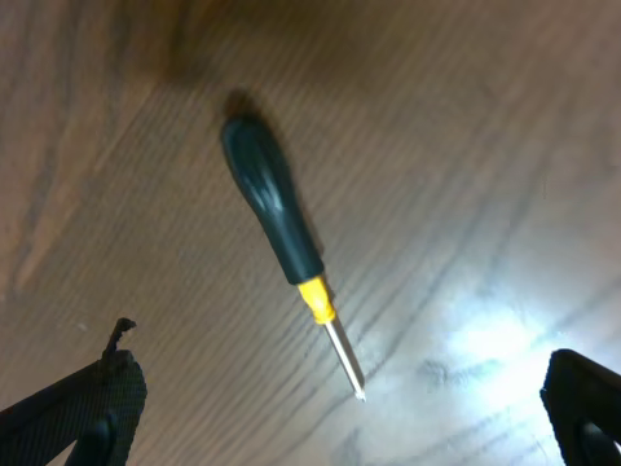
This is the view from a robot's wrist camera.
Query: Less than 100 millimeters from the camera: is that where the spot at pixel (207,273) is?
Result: no
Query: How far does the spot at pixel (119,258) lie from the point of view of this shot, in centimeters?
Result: 21.1
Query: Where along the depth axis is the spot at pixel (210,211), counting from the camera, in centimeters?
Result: 20.0
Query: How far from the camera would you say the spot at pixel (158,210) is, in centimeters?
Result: 20.3
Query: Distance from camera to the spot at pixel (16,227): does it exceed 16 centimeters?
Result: yes
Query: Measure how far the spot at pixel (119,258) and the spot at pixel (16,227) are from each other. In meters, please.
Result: 0.052
